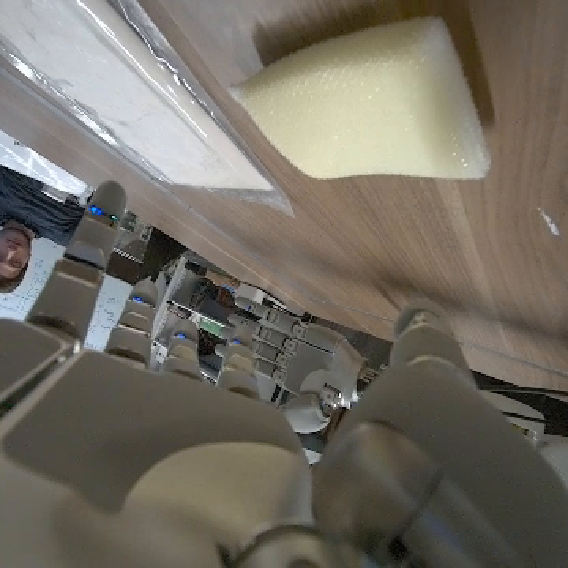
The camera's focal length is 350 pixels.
What width must the gripper clear to close on the sponge in metres? A rough figure will do. Just the number. 0.06
what depth is the plastic bag at
Report lengths in metres. A rough figure will do. Just the number. 0.25
Find the real distance, not the image one, between the plastic bag at (108, 79) and the sponge at (376, 104). Report lengths in metres. A rough figure will do. Just the number. 0.20
